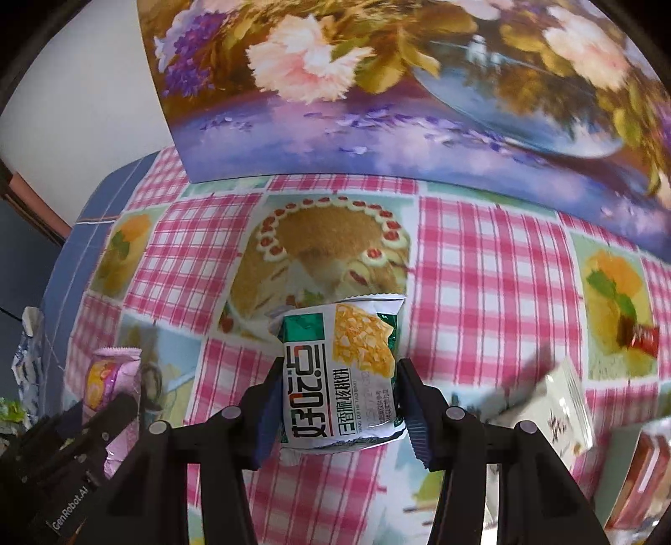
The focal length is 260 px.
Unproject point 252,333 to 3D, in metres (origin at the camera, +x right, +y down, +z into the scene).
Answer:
(-0.054, 0.024, 0.151)

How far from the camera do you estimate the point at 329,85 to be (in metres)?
0.131

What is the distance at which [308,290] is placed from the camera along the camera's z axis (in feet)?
0.510

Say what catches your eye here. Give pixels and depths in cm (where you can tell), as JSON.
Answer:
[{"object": "purple packet", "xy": [109, 377]}, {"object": "white packet", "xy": [562, 407]}, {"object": "large flower painting", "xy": [378, 84], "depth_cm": 12.4}, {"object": "red box", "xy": [646, 474]}, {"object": "small red candy", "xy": [642, 340]}]

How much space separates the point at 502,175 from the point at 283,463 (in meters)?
0.238

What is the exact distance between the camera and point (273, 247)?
174 millimetres

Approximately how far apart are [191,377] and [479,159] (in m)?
0.250

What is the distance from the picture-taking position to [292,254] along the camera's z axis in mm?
168

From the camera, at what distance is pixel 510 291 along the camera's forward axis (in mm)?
133

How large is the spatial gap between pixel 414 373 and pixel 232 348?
0.363ft

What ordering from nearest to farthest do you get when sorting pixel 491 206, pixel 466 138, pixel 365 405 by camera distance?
pixel 365 405
pixel 466 138
pixel 491 206

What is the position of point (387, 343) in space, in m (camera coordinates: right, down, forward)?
(0.020, 0.020, 0.105)

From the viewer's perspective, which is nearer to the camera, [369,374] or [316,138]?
[369,374]

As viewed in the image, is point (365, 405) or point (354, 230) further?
point (354, 230)

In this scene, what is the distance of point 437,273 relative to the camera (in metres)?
0.146

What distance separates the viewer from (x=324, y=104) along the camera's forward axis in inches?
5.67

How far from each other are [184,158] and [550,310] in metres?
0.340

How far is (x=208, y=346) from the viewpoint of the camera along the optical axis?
6.01 inches
